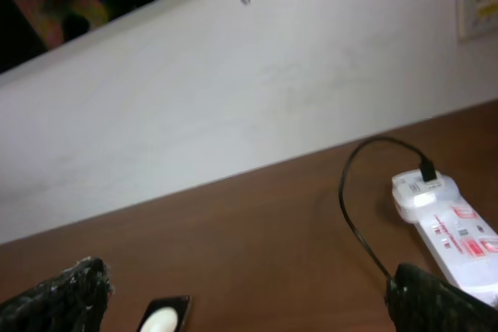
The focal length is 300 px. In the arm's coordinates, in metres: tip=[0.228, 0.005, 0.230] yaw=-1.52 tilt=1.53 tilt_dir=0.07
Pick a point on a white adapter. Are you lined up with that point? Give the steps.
White adapter: pixel (482, 266)
Where the gripper would land if lowered vertically: below the image
Error right in the image ≈ 0.160 m
Error up in the image ≈ 0.149 m
Image right, in the arm's axes = (cos(yaw), sin(yaw)) = (cos(-1.52), sin(-1.52)) = (0.051, -0.999)
Image up, in the arm's axes = (-sin(yaw), cos(yaw)) = (0.999, 0.051)
Move = error right × image right + error up × image up = 0.160 × (0.051, -0.999) + 0.149 × (0.999, 0.051) = (0.157, -0.152) m
Goal = tip + move = (0.228, 0.005) + (0.157, -0.152) = (0.385, -0.147) m
Length of the move = √(0.157² + (-0.152)²) = 0.219 m
Lined up (within 0.02 m)? 0.219 ≥ 0.02, so no
